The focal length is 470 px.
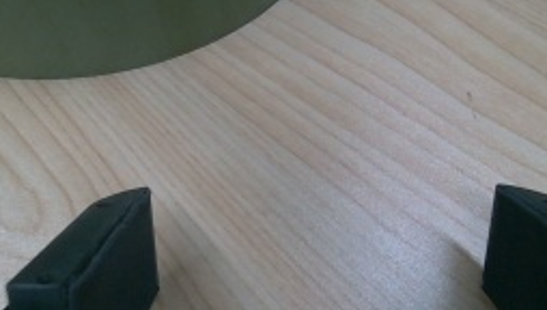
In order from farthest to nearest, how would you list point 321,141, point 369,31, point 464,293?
1. point 369,31
2. point 321,141
3. point 464,293

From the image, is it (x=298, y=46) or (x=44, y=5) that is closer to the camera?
(x=44, y=5)

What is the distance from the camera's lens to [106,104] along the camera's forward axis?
0.426 feet

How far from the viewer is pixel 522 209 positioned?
0.08 metres

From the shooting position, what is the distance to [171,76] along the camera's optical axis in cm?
13.5

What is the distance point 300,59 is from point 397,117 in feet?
0.11

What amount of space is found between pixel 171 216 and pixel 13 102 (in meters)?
0.06

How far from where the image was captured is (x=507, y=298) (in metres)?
0.09

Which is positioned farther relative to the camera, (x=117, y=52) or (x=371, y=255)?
(x=117, y=52)

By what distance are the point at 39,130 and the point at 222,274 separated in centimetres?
6.4

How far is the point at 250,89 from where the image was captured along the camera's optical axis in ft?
0.43

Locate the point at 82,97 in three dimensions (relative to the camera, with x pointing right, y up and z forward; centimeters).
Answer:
(-5.3, 1.6, 13.1)

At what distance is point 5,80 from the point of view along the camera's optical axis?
135 mm

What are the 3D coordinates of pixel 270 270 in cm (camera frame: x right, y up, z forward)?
(-0.1, -2.6, 10.4)

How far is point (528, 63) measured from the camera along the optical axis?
0.448ft

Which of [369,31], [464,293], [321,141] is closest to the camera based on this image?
[464,293]

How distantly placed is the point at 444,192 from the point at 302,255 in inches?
1.53

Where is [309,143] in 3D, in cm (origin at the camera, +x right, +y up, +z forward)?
(0.9, 0.3, 12.2)

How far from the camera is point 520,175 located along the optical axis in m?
0.12

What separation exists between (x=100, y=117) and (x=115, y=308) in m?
0.07

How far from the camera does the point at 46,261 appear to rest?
64 millimetres

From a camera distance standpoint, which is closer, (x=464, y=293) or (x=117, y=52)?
(x=464, y=293)

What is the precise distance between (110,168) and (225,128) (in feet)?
0.10
